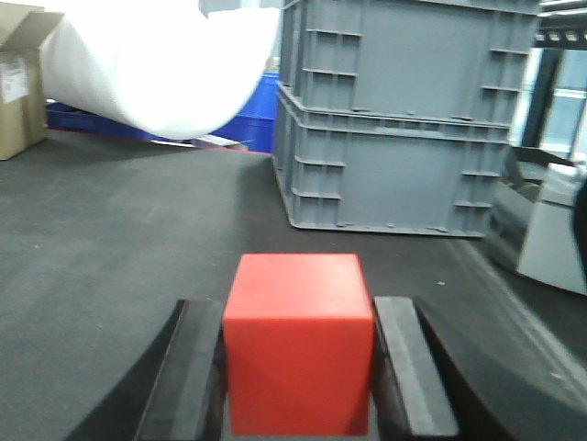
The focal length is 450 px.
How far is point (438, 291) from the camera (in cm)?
70.7
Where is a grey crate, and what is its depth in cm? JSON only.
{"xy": [406, 123], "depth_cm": 81.7}
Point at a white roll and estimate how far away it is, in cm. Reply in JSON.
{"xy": [155, 73], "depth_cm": 118.0}
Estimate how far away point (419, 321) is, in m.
0.098
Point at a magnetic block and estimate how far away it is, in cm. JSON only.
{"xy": [298, 344], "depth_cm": 9.9}
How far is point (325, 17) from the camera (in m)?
0.739
